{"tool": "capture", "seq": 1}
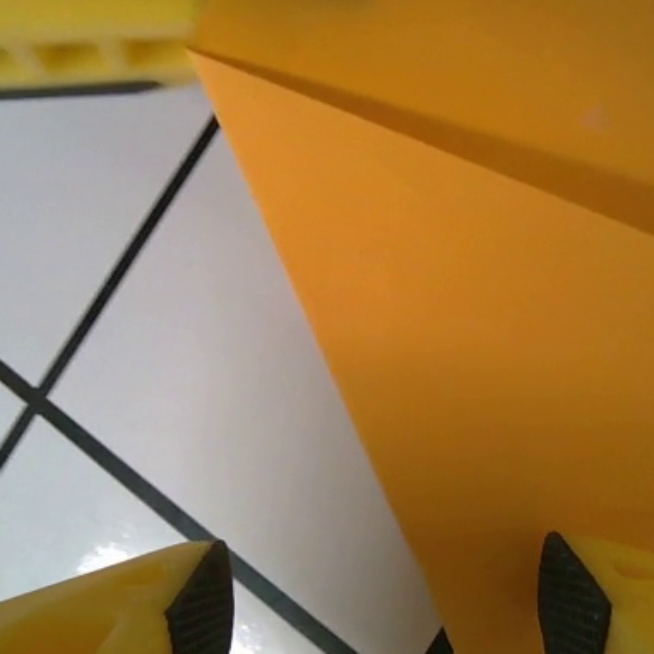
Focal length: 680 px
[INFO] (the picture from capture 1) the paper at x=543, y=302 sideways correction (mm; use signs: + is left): -27
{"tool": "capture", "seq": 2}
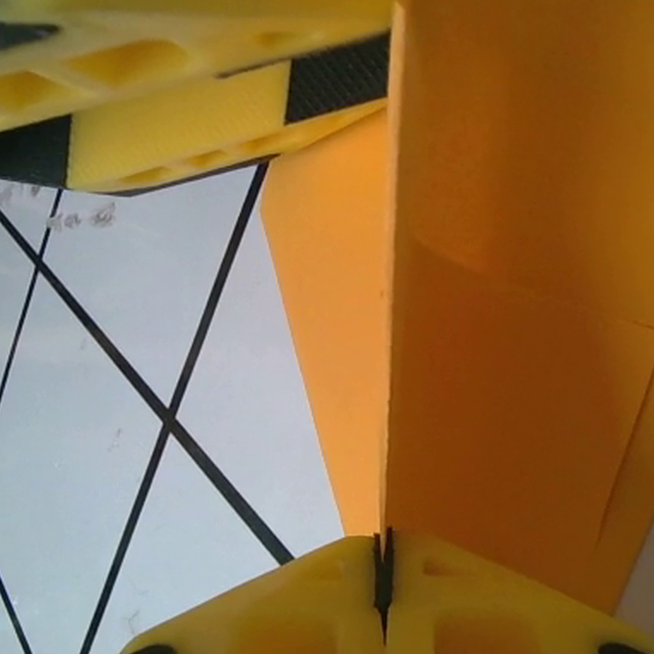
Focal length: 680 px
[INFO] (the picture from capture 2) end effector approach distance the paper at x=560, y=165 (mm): 29
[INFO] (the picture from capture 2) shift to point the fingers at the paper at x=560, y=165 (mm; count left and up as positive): [-25, 50]
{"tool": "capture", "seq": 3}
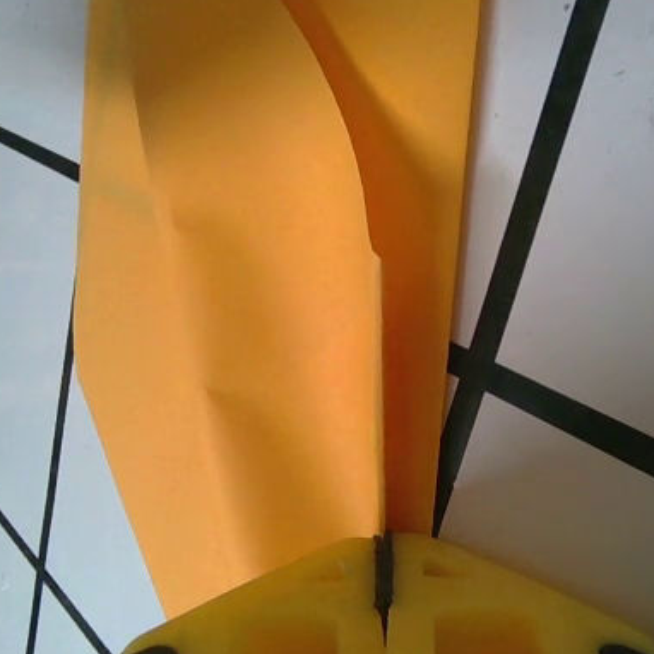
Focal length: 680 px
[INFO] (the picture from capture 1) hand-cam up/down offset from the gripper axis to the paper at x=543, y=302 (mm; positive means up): 25
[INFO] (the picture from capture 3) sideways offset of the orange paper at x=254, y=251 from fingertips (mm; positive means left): 20
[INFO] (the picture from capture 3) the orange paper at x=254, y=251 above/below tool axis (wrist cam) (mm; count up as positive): 37
